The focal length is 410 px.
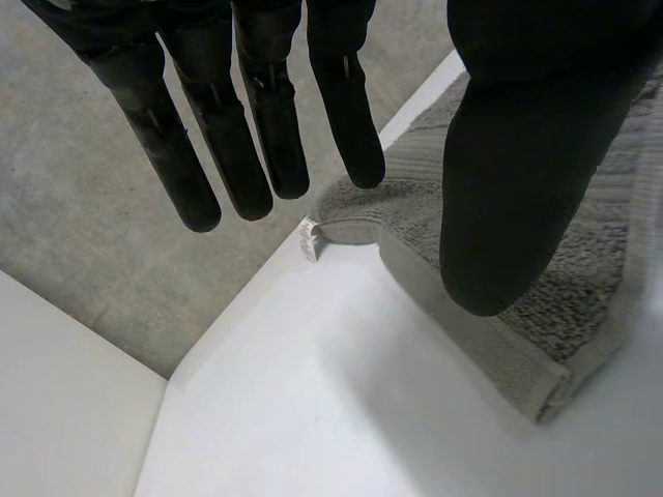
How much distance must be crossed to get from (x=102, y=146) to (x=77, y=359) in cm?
29.3

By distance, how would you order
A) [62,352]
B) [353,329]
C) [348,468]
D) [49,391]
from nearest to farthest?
[348,468] → [353,329] → [49,391] → [62,352]

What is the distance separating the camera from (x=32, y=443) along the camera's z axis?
369 mm

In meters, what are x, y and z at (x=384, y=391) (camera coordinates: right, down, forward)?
(0.025, 0.068, 0.198)

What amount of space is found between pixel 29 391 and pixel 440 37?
2.433ft

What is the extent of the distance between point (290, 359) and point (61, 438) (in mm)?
269

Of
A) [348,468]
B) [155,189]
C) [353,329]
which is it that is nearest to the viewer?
[348,468]

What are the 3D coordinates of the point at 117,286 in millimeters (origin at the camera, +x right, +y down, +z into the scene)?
(-322, 52, 607)

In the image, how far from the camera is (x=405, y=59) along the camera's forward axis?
2.150 feet

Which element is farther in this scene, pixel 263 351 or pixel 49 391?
pixel 49 391

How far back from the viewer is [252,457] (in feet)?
0.837

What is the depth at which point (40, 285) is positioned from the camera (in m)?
0.581

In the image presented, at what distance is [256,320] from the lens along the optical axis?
450 mm

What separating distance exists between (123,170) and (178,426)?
0.369 meters

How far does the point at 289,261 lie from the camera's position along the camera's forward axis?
1.688 feet

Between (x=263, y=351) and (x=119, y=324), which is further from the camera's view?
(x=119, y=324)

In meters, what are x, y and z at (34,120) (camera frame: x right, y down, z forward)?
(-0.404, -0.179, 0.547)

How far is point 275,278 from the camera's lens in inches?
20.28

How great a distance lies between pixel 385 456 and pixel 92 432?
1.281 feet

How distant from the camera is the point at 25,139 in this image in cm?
54.8

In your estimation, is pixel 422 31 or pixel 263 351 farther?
pixel 422 31

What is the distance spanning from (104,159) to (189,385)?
340mm

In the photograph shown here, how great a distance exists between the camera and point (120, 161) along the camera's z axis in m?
0.580
